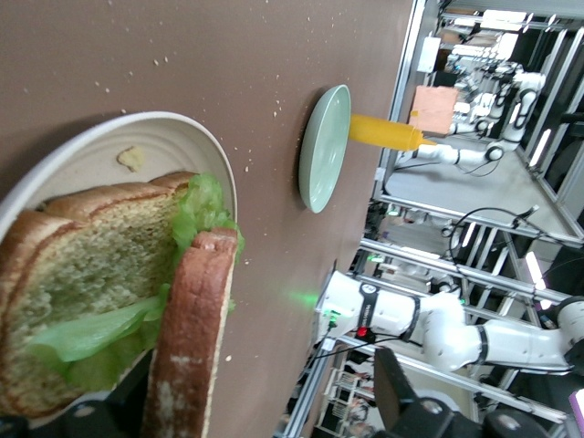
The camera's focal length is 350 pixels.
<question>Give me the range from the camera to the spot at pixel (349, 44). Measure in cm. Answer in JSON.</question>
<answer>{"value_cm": 58.6}</answer>
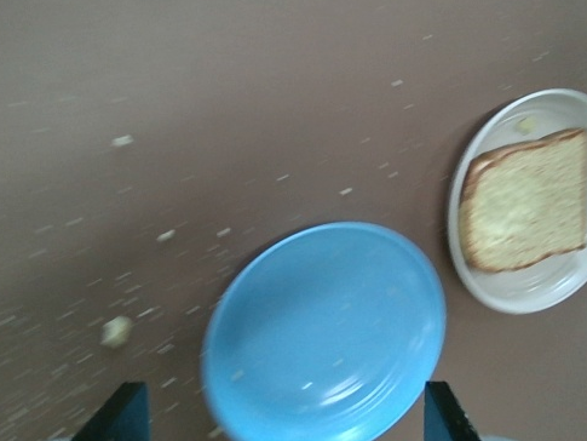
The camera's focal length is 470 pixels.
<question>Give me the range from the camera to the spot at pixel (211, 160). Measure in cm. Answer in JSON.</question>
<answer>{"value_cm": 33.1}</answer>
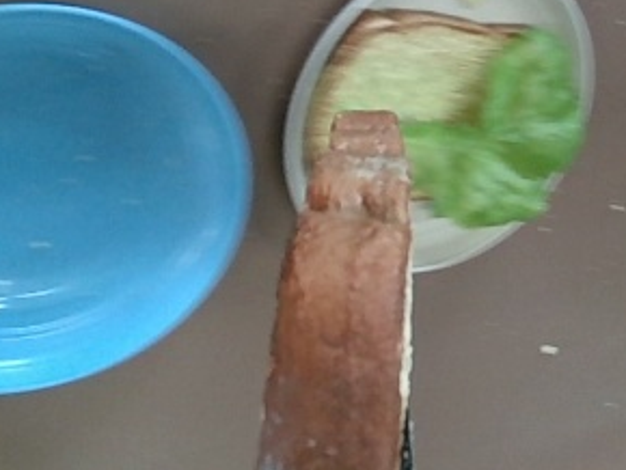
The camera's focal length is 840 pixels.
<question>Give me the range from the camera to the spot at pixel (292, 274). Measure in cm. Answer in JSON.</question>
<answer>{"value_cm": 11.6}</answer>
